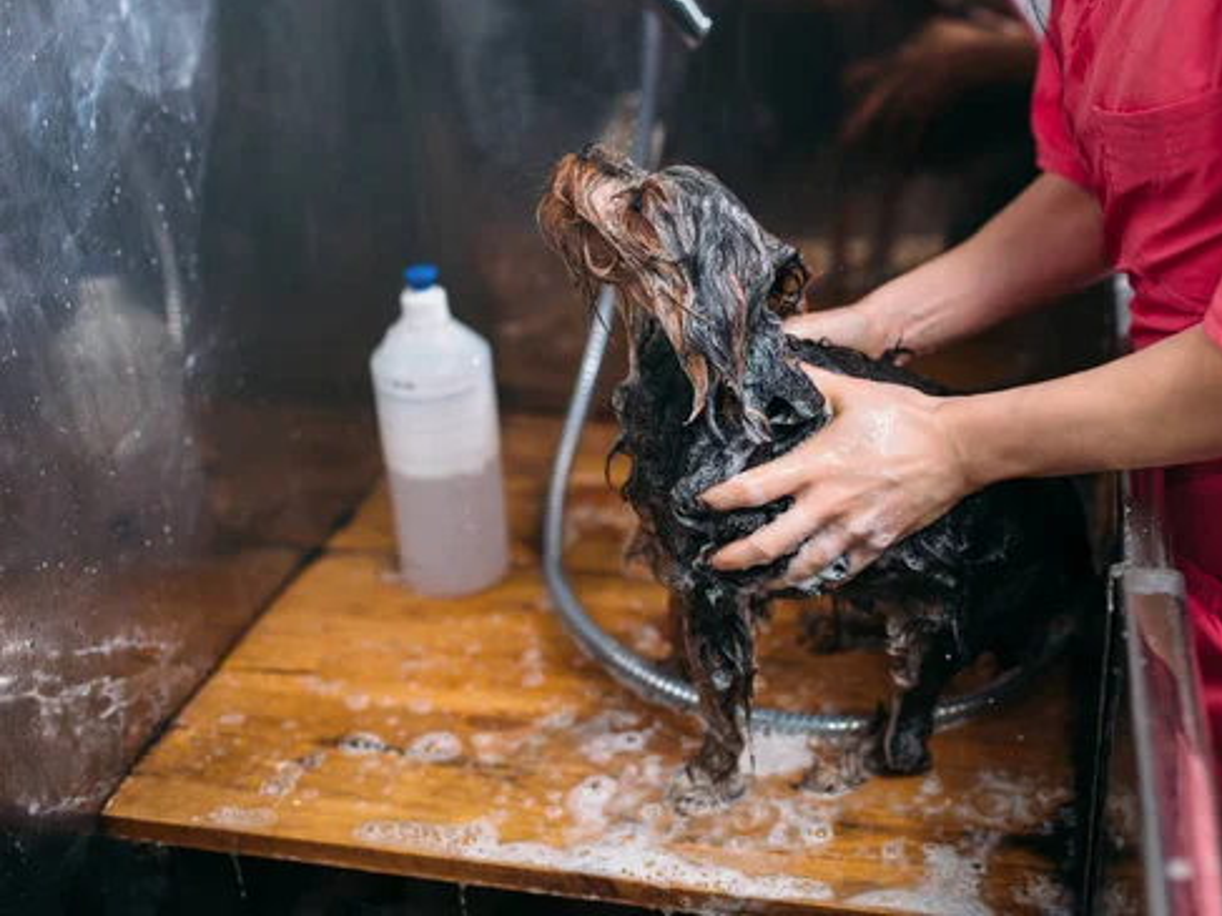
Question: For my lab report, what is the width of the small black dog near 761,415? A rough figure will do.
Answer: I'd put it at 0.2 m.

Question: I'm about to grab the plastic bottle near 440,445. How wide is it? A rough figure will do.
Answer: About 0.1 m.

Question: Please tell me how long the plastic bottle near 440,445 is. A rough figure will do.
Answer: around 0.3 m

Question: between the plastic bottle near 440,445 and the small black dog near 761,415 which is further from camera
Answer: The plastic bottle is the more distant one.

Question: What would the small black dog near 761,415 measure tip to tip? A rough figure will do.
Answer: 0.4 m end to end.

